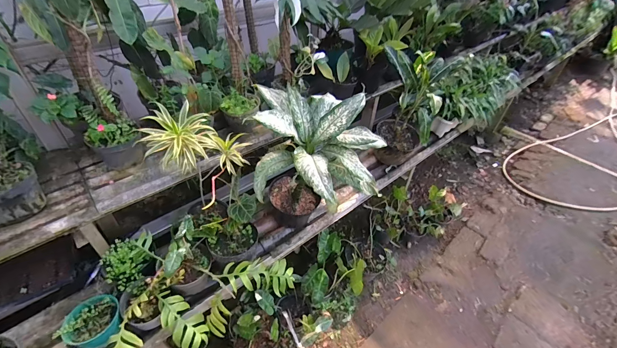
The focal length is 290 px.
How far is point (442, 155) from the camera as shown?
2726mm

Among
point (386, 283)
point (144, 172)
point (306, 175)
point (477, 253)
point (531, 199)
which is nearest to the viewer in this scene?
point (306, 175)

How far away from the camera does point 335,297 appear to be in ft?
5.12

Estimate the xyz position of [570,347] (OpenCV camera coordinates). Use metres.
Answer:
(1.224, 0.812, 1.395)

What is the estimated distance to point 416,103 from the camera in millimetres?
1551

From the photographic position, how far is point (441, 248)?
6.113 ft

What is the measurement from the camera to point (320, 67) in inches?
57.58

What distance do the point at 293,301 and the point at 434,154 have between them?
73.93 inches

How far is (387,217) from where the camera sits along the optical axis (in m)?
1.79

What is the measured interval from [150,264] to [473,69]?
2.31 meters

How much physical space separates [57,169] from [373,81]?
1.53 m

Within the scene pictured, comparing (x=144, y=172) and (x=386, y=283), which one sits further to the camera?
(x=386, y=283)

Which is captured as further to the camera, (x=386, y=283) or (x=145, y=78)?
(x=386, y=283)

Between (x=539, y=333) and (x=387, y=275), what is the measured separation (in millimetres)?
736

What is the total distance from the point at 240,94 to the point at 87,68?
0.52m

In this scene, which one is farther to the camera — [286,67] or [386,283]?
[386,283]

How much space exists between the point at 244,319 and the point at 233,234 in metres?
0.37

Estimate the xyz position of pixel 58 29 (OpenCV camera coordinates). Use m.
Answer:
(-0.752, -0.435, 0.869)

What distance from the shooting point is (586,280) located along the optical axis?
173.1cm

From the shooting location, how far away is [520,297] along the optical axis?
1582 millimetres

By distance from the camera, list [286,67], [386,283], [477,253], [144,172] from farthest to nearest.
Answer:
1. [477,253]
2. [386,283]
3. [286,67]
4. [144,172]

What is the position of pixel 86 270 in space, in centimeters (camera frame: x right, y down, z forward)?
(-87.6, 38.0, 114.6)

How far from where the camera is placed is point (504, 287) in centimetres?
164.8
